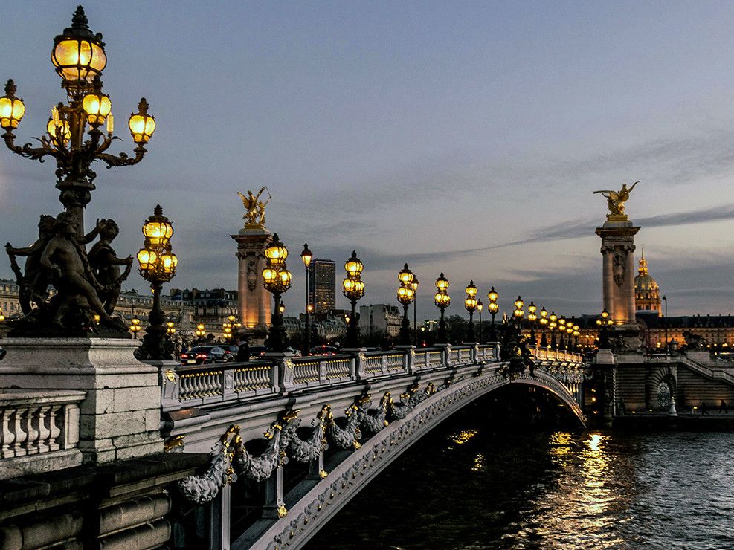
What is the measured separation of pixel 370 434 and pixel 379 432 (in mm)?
279

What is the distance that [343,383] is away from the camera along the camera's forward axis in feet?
77.8

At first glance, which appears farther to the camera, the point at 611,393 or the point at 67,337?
the point at 611,393

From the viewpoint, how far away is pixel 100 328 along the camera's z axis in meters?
11.2

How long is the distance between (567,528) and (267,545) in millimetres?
19886

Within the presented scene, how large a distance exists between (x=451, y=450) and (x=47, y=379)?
4752 cm

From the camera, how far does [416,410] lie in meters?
30.5

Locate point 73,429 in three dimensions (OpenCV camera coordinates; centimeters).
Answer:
(-334, 176, 1040)

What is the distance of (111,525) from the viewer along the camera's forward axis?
10297mm

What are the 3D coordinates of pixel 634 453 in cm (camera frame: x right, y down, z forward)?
(1711, 1138, 5750)

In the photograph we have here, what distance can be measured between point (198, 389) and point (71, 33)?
6254 millimetres

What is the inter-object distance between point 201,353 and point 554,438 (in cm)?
3243

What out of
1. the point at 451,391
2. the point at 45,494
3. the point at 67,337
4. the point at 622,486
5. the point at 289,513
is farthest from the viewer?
the point at 622,486

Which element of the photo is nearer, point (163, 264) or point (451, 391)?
point (163, 264)

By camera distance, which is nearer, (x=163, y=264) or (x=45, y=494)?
(x=45, y=494)

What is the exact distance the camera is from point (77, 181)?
11690 millimetres

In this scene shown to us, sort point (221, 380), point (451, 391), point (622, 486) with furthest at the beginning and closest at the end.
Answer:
point (622, 486), point (451, 391), point (221, 380)

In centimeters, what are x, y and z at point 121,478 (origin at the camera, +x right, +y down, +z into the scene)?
(-275, 228, 1022)

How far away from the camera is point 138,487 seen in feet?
35.3

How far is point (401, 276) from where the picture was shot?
33.6 m

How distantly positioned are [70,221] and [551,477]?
40.9 m

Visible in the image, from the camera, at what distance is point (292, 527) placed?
21.0 m

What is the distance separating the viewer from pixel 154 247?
20.8m
